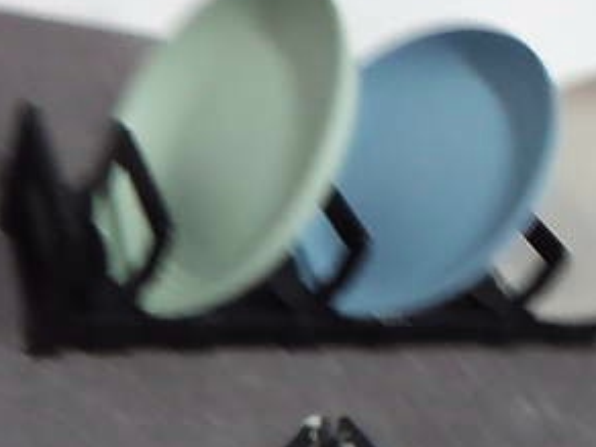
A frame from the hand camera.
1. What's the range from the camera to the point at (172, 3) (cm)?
84.9
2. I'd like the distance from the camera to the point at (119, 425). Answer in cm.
44.2
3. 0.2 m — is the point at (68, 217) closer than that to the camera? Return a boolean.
False
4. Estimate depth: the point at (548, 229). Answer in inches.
23.8
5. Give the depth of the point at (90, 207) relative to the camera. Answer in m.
0.531
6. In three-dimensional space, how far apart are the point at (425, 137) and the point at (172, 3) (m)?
0.367
